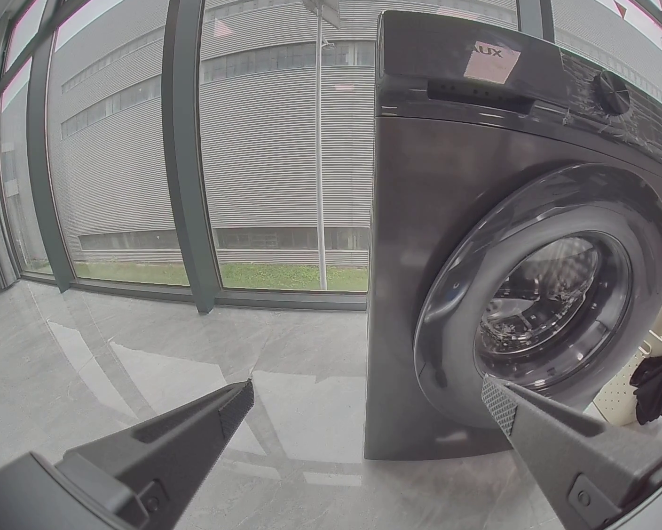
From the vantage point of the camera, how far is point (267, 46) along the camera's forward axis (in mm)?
779

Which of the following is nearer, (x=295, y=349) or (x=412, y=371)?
(x=412, y=371)

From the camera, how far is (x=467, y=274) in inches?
9.67

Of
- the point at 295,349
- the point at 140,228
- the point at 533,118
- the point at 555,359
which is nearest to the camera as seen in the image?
the point at 533,118

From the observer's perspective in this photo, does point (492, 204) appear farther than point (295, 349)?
No

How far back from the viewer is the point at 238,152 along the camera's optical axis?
981 millimetres

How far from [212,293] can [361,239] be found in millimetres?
793

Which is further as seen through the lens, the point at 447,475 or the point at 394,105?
the point at 447,475

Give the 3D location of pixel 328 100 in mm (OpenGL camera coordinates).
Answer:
(-25, 645, -849)

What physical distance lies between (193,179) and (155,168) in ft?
0.91

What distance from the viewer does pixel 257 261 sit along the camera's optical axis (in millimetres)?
1186

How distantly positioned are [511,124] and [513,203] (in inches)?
3.38

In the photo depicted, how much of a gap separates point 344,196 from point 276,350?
67.7cm

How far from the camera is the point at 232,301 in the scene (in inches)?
47.72

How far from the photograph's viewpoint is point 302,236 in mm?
1102

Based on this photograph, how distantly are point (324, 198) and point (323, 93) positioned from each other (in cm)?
42.6

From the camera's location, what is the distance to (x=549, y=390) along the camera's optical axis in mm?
340

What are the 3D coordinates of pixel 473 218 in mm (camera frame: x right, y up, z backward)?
(160, 53, -245)

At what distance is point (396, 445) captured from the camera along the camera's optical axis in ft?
1.50

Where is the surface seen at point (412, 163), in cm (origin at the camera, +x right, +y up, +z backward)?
(8.3, 10.6, -23.2)

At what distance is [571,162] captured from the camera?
0.621 feet

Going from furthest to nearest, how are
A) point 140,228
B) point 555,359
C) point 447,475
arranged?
point 140,228 > point 447,475 > point 555,359

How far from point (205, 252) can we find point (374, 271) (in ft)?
3.51
